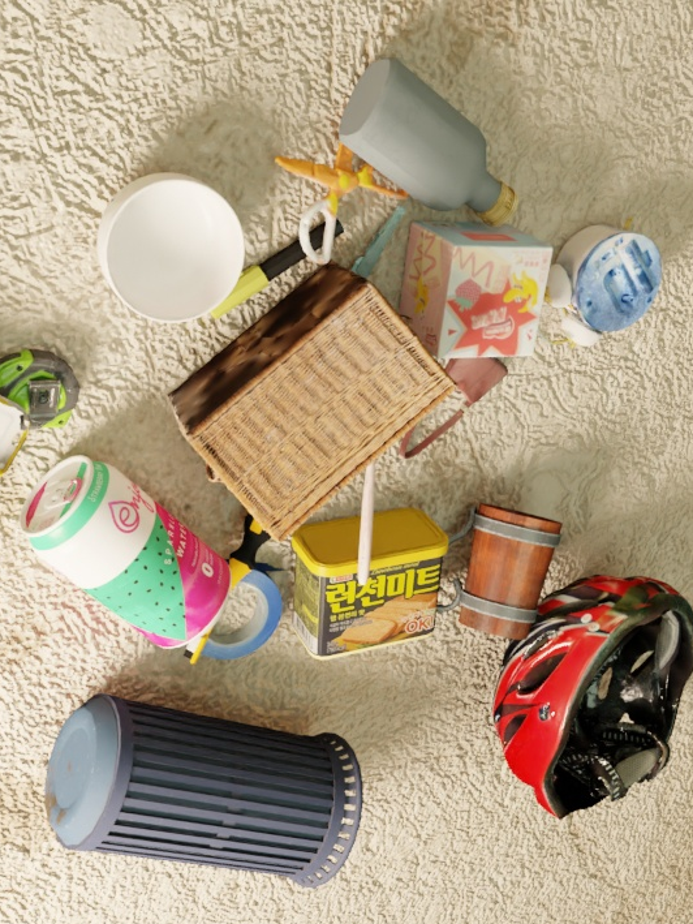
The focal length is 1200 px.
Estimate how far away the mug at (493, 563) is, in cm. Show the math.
Endpoints: (520, 512), (483, 632)
True size ≈ 11.7 cm
Size in the image = sqrt((520 - 483)^2 + (632 - 512)^2) = 126 px
Distance from the camera = focal length * true size / size in the image = 1200 * 11.7 / 126 = 111.4 cm
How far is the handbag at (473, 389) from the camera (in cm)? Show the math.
Endpoints: (400, 454), (500, 359)
True size ≈ 12.1 cm
Size in the image = sqrt((500 - 400)^2 + (454 - 359)^2) = 138 px
Distance from the camera = focal length * true size / size in the image = 1200 * 12.1 / 138 = 105.2 cm
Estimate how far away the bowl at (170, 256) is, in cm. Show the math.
Endpoints: (170, 172), (170, 322)
True size ≈ 10.9 cm
Size in the image = 322 - 172 = 150 px
Distance from the camera = focal length * true size / size in the image = 1200 * 10.9 / 150 = 87.2 cm
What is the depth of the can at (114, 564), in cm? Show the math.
Endpoints: (36, 488), (216, 618)
True size ≈ 17.5 cm
Size in the image = sqrt((216 - 36)^2 + (618 - 488)^2) = 222 px
Distance from the camera = focal length * true size / size in the image = 1200 * 17.5 / 222 = 94.6 cm
